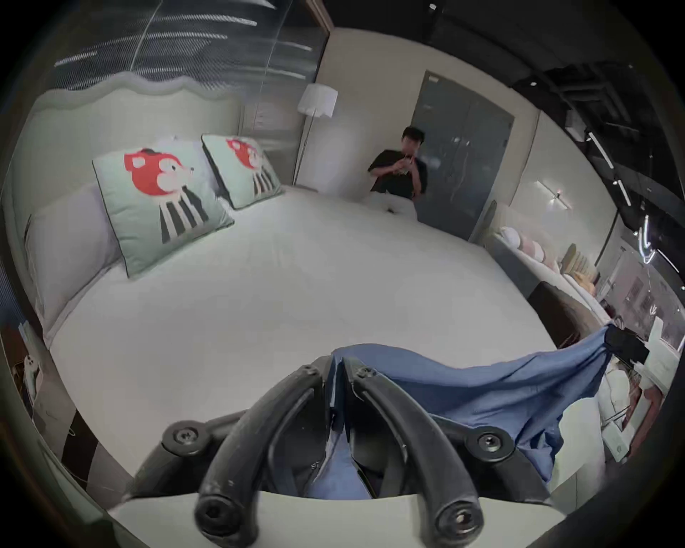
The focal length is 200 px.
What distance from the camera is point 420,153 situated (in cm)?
232.6

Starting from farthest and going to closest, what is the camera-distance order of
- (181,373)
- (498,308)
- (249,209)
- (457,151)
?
(457,151), (249,209), (498,308), (181,373)

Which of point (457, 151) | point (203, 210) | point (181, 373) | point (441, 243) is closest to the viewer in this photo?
point (181, 373)

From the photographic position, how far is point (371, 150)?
2373mm

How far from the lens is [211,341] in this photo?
11.95 inches

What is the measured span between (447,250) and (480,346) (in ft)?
2.161

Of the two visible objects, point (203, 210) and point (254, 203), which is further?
point (254, 203)

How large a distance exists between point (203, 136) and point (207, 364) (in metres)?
0.955

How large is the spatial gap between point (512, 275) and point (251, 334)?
2.588m

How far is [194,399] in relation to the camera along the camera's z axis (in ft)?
0.697

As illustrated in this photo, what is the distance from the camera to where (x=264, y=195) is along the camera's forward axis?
3.038ft

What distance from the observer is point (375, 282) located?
0.582m

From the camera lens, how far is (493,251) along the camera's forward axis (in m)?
2.302

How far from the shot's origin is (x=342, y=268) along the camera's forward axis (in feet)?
1.975

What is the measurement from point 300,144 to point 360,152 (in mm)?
847

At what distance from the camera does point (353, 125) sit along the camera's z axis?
2229mm

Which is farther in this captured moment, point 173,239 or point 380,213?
point 380,213

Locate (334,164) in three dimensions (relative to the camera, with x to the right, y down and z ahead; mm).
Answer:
(-121, -1502, 2535)

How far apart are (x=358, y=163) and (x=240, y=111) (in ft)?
5.847

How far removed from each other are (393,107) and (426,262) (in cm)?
248.1

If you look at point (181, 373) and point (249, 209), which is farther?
point (249, 209)

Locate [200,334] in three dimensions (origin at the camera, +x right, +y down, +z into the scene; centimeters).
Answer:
(-26.4, 11.3, 30.6)

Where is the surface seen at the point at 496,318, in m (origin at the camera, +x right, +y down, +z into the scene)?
(0.553, 0.161, 0.585)
